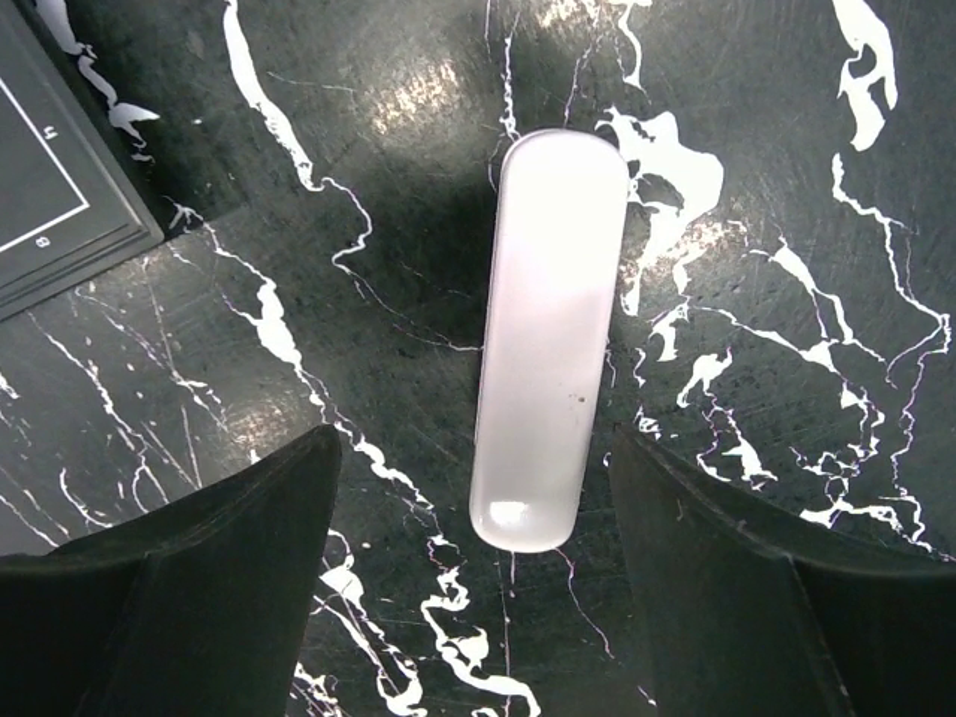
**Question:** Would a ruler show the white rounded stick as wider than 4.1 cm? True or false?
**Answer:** false

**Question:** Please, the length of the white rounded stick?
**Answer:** about 10 cm

